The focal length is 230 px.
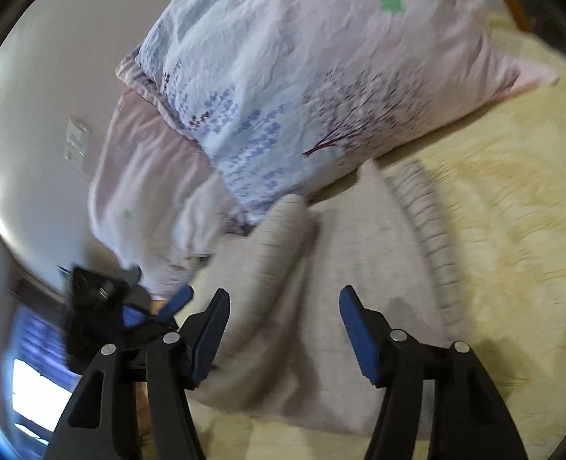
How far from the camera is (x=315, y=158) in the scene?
0.216 metres

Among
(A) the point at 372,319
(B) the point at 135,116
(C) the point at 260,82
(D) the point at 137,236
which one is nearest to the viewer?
(A) the point at 372,319

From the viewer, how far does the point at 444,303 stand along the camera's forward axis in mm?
97

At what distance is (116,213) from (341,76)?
0.436 m

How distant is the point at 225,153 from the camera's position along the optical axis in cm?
26.0

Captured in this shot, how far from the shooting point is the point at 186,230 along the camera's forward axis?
373 mm

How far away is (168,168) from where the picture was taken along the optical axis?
0.317m

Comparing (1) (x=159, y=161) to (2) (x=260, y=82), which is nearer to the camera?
(2) (x=260, y=82)

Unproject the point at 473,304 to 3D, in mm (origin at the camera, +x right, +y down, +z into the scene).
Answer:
(117, 45, 98)

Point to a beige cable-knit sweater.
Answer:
(360, 259)

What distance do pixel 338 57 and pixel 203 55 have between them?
15.2cm

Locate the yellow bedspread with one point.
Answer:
(508, 215)

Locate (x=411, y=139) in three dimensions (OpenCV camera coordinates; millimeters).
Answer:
(123, -88, 183)

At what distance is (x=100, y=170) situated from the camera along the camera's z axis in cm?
31.3

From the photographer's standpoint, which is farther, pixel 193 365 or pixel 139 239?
pixel 139 239

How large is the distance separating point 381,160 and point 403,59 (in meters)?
0.111

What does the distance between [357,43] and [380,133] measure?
84 mm

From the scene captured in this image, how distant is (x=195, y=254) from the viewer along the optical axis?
408 millimetres

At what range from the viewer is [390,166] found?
0.206 meters
